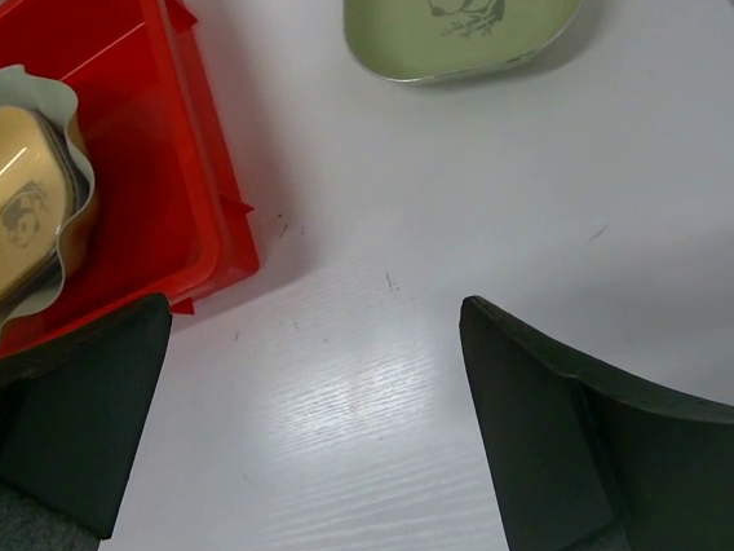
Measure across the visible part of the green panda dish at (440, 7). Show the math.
Physical span ≈ 14.3 cm
Opposite edges: (344, 9), (578, 9)
Apparent span = 578 − 344 = 234 px
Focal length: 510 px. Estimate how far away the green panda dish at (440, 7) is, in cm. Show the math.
Distance = focal length × physical span ÷ apparent span = 510 × 14.3 ÷ 234 = 31.2 cm
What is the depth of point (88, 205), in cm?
35.1
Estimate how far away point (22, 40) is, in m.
0.42
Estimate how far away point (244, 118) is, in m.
0.39
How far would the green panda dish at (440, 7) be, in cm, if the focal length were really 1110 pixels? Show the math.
Distance = focal length × physical span ÷ apparent span = 1110 × 14.3 ÷ 234 = 67.8 cm
